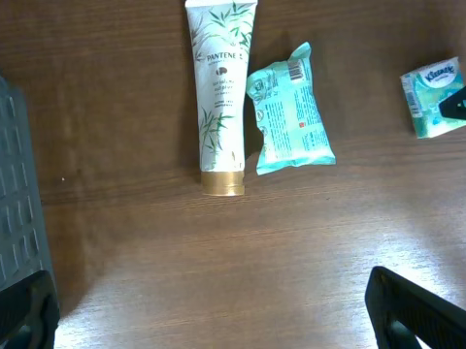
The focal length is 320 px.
> If you cropped inward from the left edge of this photo, which would be cut off first, the white Pantene tube @ [219, 17] or the teal wipes pack @ [295, 146]?
the white Pantene tube
> If this picture were rotated 180 degrees, would the teal wipes pack @ [295, 146] end up to the right or left of the white Pantene tube @ [219, 17]?
left
> If a scanner read this picture from top to bottom, which of the teal wipes pack @ [295, 146] or the white Pantene tube @ [219, 17] would get scanned first?
the white Pantene tube
